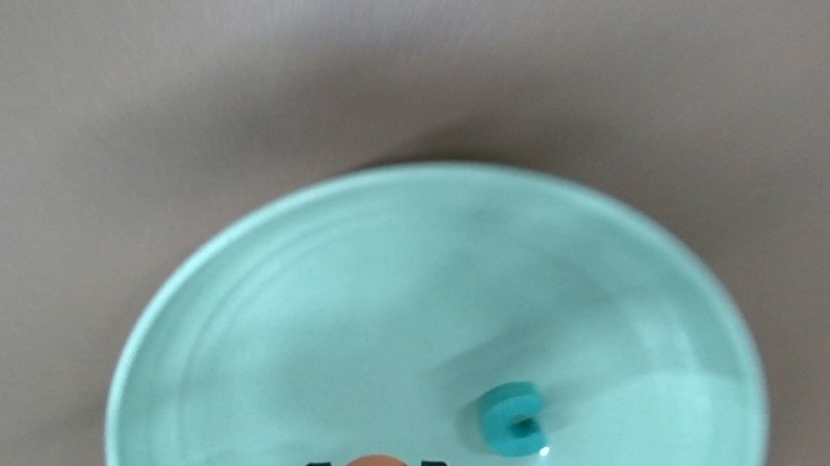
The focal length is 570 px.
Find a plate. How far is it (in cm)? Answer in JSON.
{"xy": [341, 329], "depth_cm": 17.2}
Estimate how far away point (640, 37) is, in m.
0.15
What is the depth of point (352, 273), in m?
0.16
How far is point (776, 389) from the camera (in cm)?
19.1
